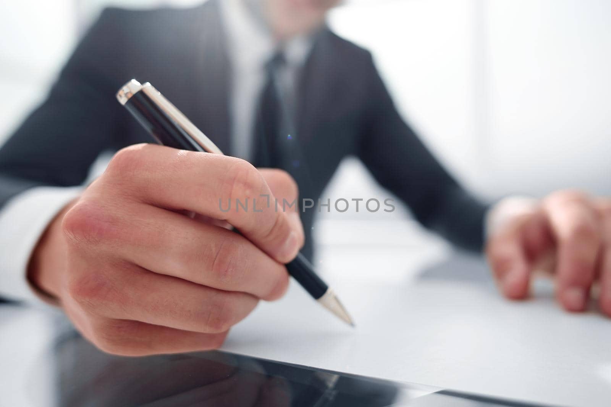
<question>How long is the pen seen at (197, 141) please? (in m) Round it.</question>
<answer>0.13 metres.</answer>
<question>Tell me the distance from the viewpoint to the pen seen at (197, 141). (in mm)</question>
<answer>178 millimetres.</answer>
